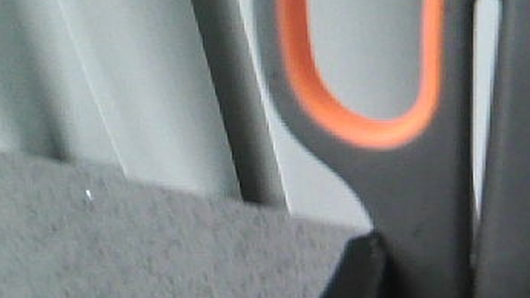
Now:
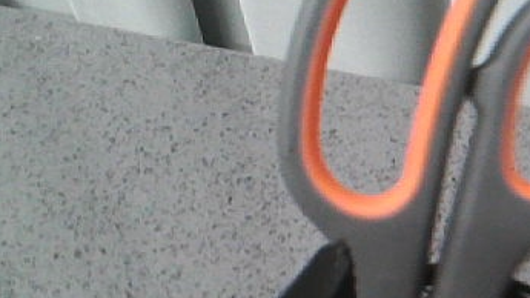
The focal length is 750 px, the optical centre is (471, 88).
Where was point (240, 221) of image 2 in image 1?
out of view
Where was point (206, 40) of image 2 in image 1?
[245, 197]
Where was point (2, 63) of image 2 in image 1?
[57, 222]
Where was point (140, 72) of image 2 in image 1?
[184, 232]
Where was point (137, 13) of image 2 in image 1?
[183, 172]
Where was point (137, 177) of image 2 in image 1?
out of view
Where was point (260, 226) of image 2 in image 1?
out of view
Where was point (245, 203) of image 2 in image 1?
out of view
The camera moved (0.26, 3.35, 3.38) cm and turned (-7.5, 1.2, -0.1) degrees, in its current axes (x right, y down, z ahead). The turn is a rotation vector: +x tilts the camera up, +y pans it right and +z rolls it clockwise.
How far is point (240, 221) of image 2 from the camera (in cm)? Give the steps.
Same point in image 1: out of view, so can't triangulate
Depth ≈ 31.2 cm
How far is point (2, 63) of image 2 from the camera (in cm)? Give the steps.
Same point in image 1: (57, 222)
Lens distortion: too large to triangulate
Depth ≈ 41.1 cm
